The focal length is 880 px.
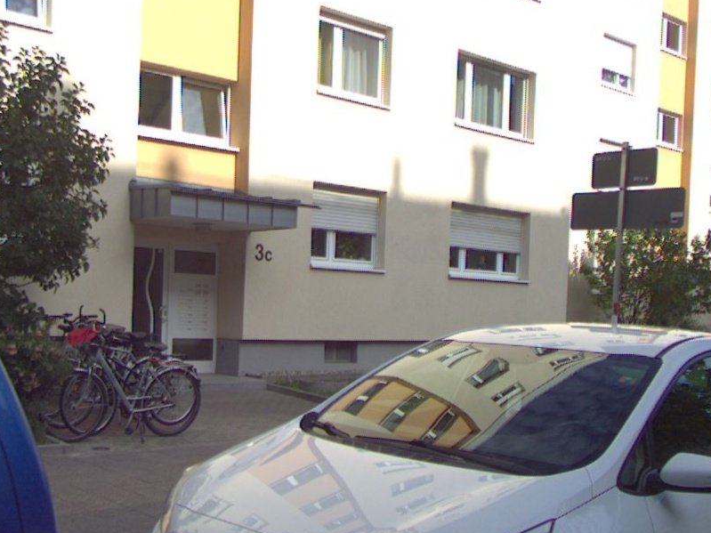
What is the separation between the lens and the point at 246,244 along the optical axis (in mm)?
13661

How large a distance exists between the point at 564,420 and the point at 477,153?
43.2 feet

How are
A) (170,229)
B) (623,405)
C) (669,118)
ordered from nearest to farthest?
1. (623,405)
2. (170,229)
3. (669,118)

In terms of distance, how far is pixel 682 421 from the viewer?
3.51m

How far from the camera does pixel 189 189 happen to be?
11547 millimetres

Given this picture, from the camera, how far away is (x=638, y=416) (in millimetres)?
3471

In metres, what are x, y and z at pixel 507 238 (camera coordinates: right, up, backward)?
(2.97, 0.53, -18.52)

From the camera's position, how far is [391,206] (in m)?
15.9

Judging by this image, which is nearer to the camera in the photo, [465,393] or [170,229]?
[465,393]

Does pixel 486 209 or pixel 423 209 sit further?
pixel 486 209

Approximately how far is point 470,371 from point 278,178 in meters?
9.35

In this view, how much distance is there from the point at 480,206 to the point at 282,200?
6318 mm

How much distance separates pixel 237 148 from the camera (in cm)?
1384

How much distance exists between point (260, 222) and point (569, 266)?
9050 mm

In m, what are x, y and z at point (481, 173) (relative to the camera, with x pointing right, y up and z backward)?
(2.34, 1.70, -17.68)

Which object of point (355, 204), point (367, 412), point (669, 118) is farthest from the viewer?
point (669, 118)

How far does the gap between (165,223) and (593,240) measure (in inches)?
534

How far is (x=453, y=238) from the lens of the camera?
17286mm

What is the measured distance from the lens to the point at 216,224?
43.9ft

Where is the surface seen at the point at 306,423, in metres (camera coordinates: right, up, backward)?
(-0.22, -0.68, -3.94)

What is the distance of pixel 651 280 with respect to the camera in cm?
2307

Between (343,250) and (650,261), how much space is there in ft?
37.4

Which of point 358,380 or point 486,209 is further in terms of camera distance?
point 486,209
